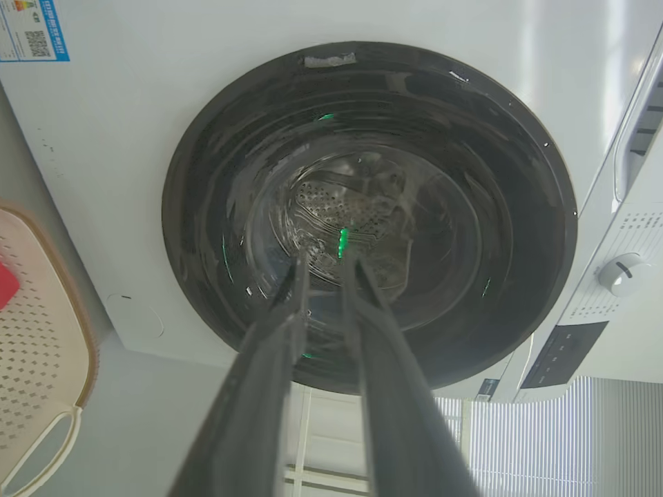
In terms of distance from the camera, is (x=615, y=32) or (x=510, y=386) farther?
(x=510, y=386)

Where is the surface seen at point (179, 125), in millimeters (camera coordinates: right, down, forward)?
(-176, -142, 385)

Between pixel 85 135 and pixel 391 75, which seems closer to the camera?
pixel 391 75

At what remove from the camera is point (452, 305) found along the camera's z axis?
0.466m

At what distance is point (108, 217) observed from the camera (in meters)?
0.482

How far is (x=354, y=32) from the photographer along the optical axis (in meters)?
0.302

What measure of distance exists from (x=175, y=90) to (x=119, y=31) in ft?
0.260

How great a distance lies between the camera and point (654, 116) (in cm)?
31.2

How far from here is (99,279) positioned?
1.834 feet

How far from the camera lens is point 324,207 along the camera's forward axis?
46.3cm

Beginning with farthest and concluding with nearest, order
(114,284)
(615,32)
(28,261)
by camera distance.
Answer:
(114,284)
(28,261)
(615,32)

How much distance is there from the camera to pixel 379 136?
1.148 ft

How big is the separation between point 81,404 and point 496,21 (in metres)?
0.624

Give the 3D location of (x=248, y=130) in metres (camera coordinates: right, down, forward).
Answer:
(-0.087, -0.124, 0.350)

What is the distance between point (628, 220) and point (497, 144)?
20.4cm

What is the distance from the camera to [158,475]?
2.653 feet

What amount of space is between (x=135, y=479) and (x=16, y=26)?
83.9 centimetres

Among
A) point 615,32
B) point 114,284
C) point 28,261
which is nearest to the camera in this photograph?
point 615,32

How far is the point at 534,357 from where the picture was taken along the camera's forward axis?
542mm

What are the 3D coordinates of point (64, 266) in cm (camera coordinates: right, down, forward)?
(-30.1, 2.0, 37.6)

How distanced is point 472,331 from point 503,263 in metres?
0.112

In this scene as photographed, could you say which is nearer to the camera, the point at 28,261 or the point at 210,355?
the point at 28,261

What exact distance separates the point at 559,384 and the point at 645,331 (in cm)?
17.2
